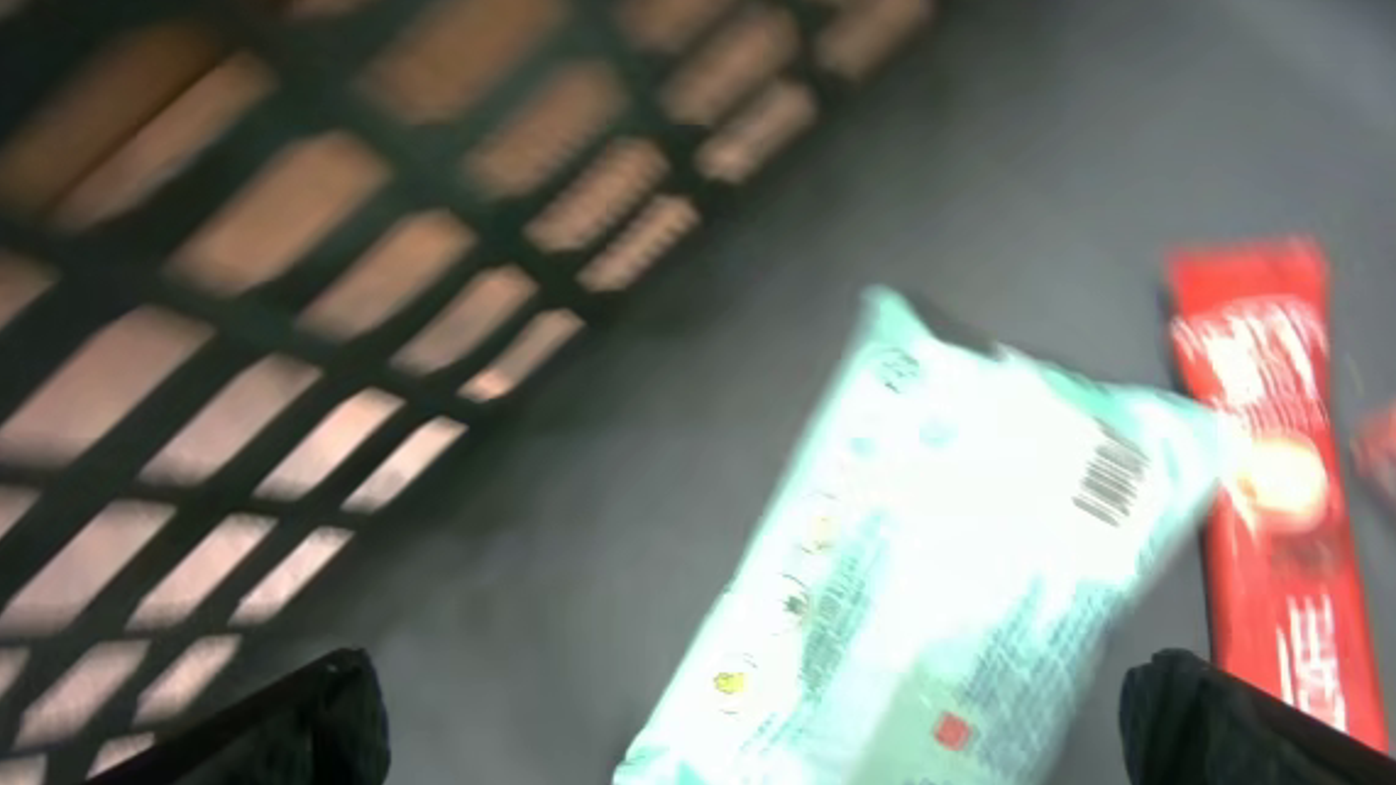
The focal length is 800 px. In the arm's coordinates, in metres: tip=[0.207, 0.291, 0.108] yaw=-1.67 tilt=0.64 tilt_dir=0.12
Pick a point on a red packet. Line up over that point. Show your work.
Red packet: at (1287, 602)
Spot straight below the gripper: (824, 621)
Gap right in the image ≈ 0.096 m
Gap up in the image ≈ 0.007 m
Image right, in the arm's axes = (cos(yaw), sin(yaw)) = (cos(-1.67), sin(-1.67)) = (-0.099, -0.995)
Image up, in the arm's axes = (-sin(yaw), cos(yaw)) = (0.995, -0.099)
Move = gap right * image right + gap up * image up = 0.096 * (-0.099, -0.995) + 0.007 * (0.995, -0.099) = (-0.003, -0.096) m
Target = tip + move = (0.207, 0.291) + (-0.003, -0.096) = (0.204, 0.195) m
Distance to move = sqrt((-0.003)^2 + (-0.096)^2) = 0.096 m
Lined up before the move (within 0.02 m)? 0.096 >= 0.02, so no
